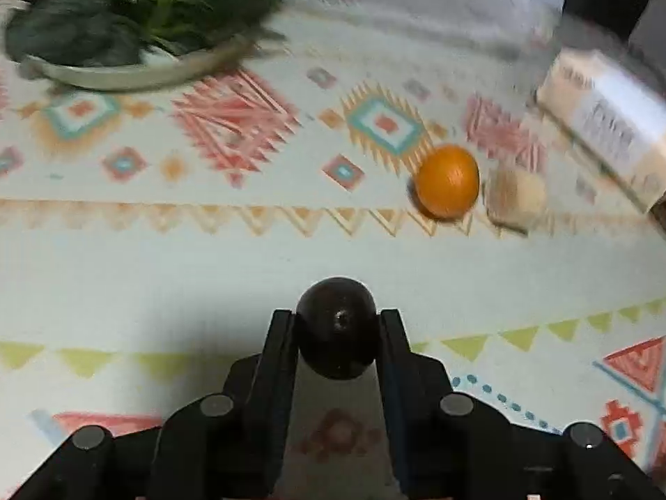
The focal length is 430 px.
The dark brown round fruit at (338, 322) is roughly 2.2 cm across.
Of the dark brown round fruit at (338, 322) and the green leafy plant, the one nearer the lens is the dark brown round fruit.
